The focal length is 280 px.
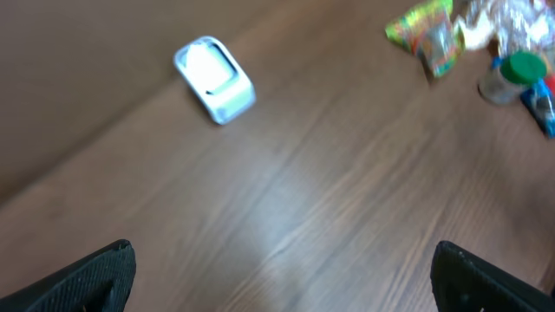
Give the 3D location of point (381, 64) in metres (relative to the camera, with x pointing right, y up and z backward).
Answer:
(0.221, 0.197, -0.599)

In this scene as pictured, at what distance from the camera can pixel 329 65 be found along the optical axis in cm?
59.3

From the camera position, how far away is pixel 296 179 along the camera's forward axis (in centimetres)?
50.3

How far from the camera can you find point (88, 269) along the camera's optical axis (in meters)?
0.07

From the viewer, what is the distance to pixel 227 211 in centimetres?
47.9

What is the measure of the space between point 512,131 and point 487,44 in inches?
8.41

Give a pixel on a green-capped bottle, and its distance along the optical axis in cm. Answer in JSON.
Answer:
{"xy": [512, 74], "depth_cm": 50.8}

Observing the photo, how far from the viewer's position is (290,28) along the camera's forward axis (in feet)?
2.05

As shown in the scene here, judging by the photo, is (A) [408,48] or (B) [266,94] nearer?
(B) [266,94]

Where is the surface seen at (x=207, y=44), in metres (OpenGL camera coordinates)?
(-0.124, 0.196, -0.492)

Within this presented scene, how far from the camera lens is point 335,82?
0.58 meters

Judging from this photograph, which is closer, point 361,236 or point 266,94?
point 361,236

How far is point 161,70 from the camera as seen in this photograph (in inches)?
21.12

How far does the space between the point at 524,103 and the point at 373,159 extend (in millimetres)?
355

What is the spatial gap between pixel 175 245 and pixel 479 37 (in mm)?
746

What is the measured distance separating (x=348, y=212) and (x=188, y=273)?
0.28m

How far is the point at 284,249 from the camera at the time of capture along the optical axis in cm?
46.1

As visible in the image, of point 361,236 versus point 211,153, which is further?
point 211,153
